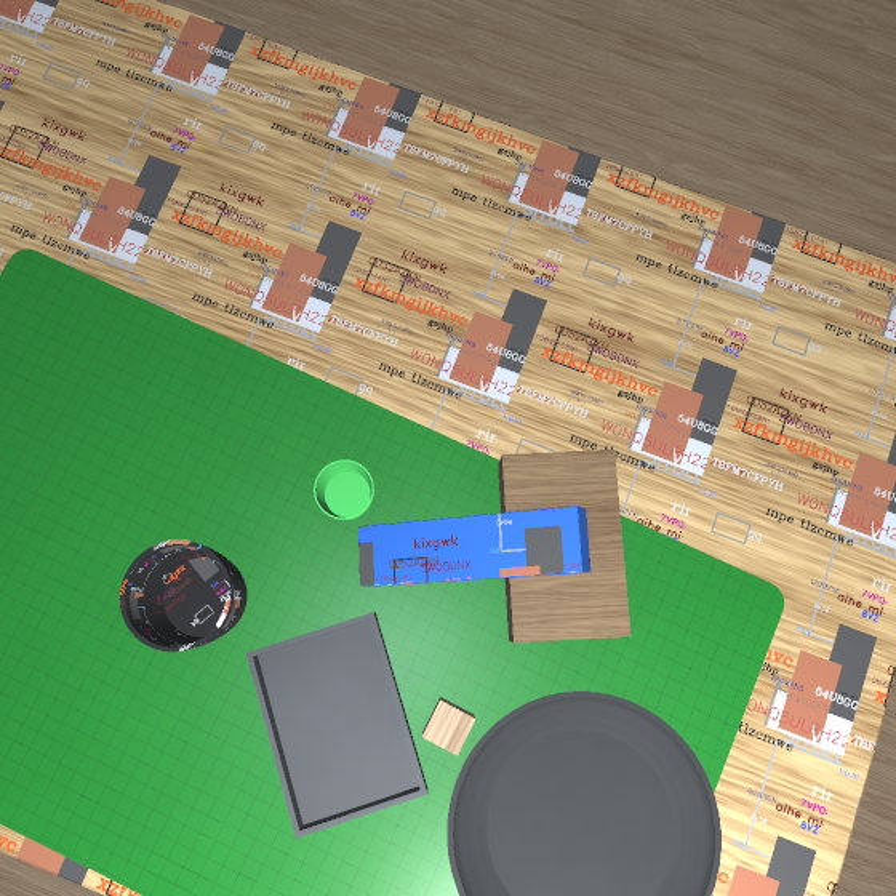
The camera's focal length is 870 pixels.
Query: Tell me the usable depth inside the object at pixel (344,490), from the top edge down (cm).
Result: 2.8
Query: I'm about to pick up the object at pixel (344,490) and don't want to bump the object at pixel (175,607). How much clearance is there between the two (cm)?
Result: 7.6
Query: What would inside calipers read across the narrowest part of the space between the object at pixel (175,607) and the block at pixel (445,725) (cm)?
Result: 15.9
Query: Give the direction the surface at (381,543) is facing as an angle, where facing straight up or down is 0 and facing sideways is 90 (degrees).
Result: 24
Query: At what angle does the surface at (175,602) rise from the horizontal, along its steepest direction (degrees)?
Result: 0
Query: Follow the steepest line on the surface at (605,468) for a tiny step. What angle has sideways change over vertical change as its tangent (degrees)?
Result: 90
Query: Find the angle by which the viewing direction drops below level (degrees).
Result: 79
